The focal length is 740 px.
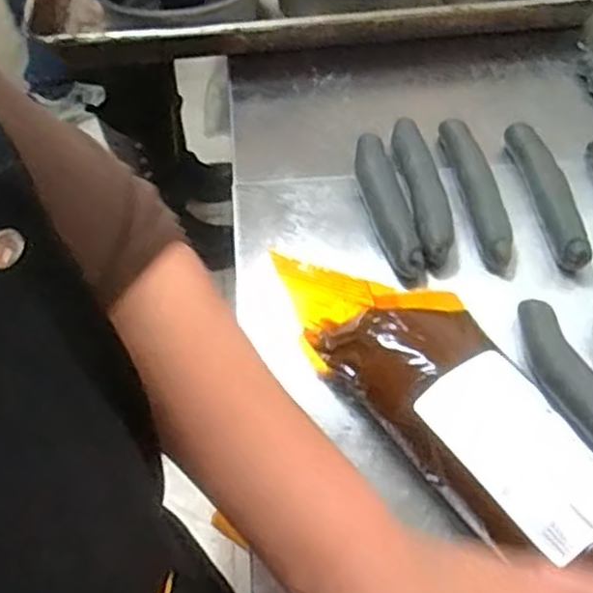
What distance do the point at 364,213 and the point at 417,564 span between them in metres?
0.333

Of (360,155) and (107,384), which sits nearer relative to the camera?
(107,384)

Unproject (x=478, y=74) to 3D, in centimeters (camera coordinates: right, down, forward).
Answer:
(18.2, -22.2, 72.1)

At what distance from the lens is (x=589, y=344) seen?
1.707 ft

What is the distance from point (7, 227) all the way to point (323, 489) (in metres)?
0.181

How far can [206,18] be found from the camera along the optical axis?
2.295 feet

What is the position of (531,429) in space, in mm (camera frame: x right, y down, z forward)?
(136, 77, 424)

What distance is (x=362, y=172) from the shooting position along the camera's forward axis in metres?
0.600

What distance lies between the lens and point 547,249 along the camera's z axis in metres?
0.565

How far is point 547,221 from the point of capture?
0.570m

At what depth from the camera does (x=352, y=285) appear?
0.497 m

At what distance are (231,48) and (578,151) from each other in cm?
34.3

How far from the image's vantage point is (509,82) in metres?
0.711

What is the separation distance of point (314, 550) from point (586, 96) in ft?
1.799

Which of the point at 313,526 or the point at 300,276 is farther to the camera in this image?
the point at 300,276

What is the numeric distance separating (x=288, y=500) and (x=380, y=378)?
0.146 metres

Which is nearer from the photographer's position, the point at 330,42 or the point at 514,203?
the point at 514,203

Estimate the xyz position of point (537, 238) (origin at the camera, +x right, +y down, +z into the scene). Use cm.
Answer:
(19.2, -4.6, 57.4)

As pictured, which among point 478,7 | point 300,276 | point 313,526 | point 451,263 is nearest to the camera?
point 313,526

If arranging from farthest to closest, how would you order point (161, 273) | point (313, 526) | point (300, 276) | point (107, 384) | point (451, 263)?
point (451, 263)
point (300, 276)
point (161, 273)
point (313, 526)
point (107, 384)

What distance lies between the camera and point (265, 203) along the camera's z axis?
608mm

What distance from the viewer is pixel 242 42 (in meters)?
0.711

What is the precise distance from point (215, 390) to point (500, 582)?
0.483 ft
